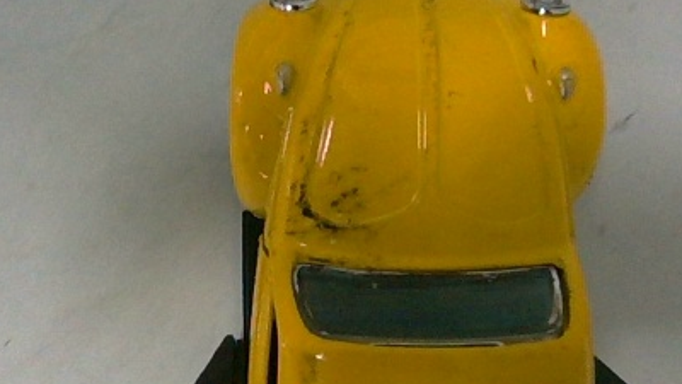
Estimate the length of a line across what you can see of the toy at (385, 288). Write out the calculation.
Actual span ≈ 3.7 cm
Opposite edges: (256, 288), (585, 288)
Span in the image = 585 - 256 = 329 px
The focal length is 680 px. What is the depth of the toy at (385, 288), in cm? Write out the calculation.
Depth = focal length · actual span / span in the image = 680 · 3.7 / 329 = 7.6 cm
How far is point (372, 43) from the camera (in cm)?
7.7
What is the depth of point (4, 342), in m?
0.103
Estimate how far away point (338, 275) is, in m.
0.074
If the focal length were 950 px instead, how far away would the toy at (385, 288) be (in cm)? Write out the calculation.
Depth = focal length · actual span / span in the image = 950 · 3.7 / 329 = 10.7 cm
